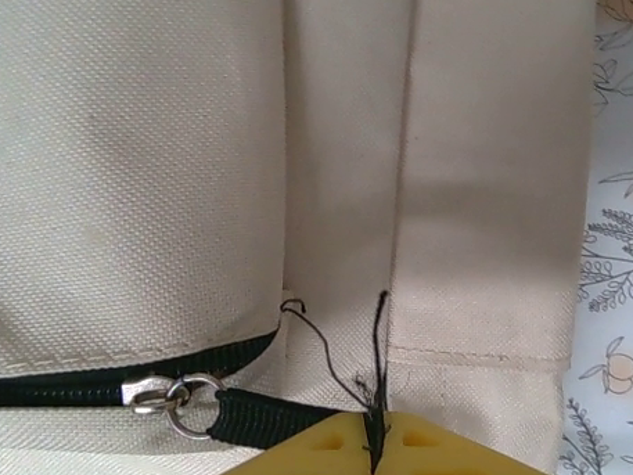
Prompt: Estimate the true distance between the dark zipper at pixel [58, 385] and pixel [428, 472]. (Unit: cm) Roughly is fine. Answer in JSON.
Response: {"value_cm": 7}

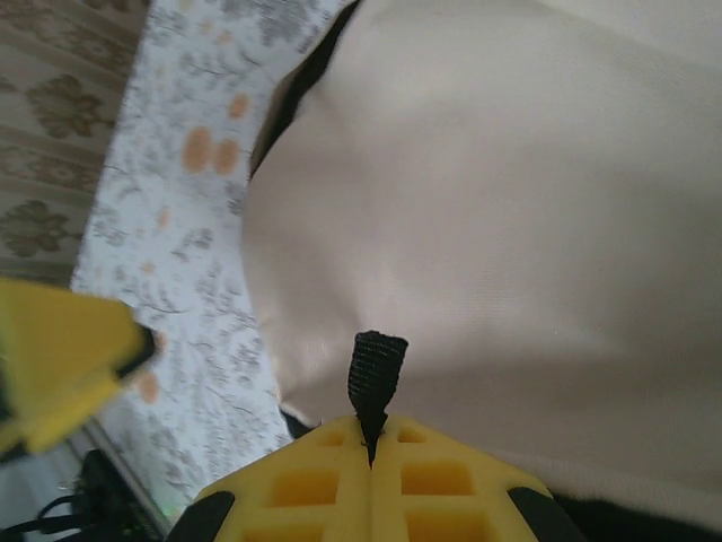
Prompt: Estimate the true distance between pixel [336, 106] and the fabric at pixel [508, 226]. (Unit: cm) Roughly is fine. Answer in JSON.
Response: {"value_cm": 10}

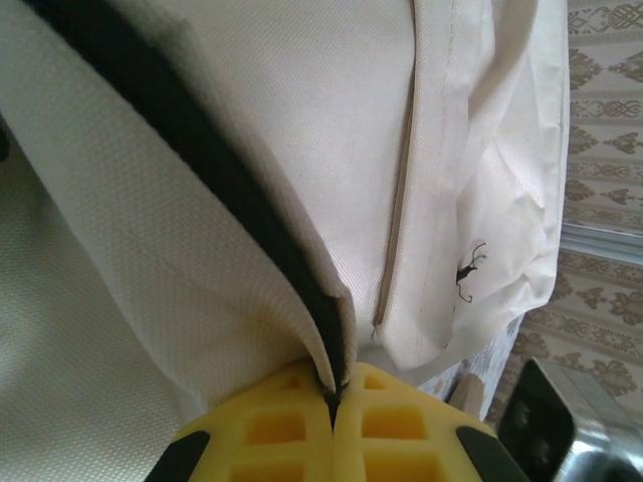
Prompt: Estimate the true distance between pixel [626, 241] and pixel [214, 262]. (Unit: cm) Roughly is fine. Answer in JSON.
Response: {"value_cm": 91}

